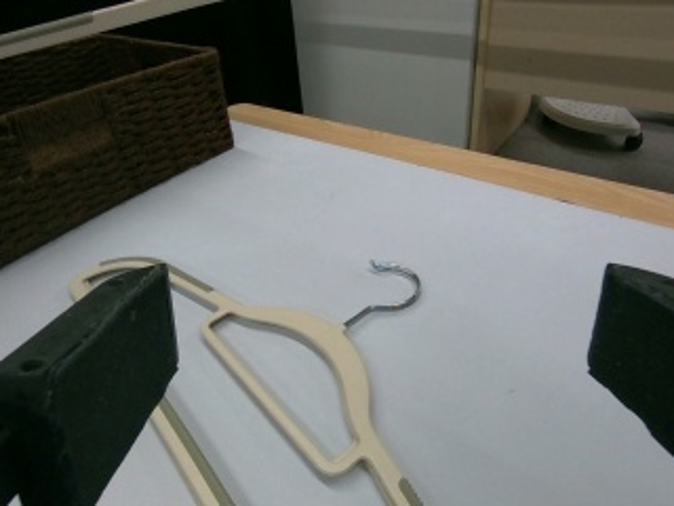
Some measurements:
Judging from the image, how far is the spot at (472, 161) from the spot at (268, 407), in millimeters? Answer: Best guess: 382 mm.
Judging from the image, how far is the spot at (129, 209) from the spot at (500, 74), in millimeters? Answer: Best guess: 1288 mm.
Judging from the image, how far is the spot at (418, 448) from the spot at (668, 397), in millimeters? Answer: Best guess: 191 mm.
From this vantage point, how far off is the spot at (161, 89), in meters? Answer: Maybe 0.481 m.
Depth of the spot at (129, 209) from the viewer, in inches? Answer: Estimated at 18.9 in.
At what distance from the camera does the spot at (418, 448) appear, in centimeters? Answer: I'd say 24.8 cm.
